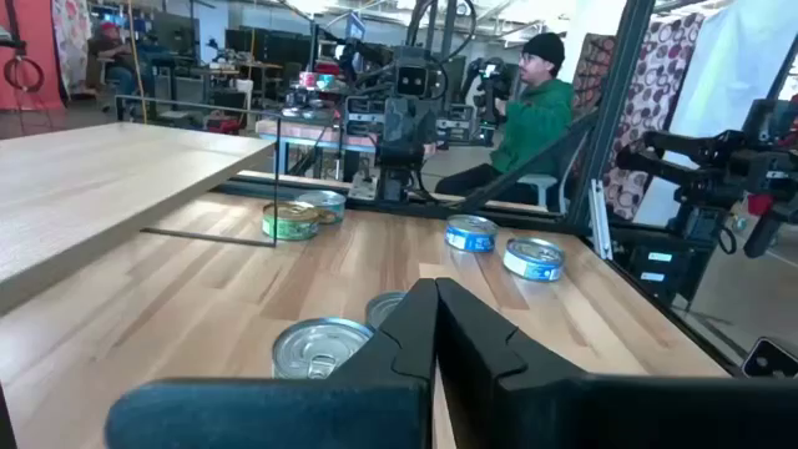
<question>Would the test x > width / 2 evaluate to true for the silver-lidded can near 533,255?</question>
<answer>yes</answer>
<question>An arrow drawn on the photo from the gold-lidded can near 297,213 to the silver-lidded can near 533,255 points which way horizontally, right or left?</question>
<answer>right</answer>
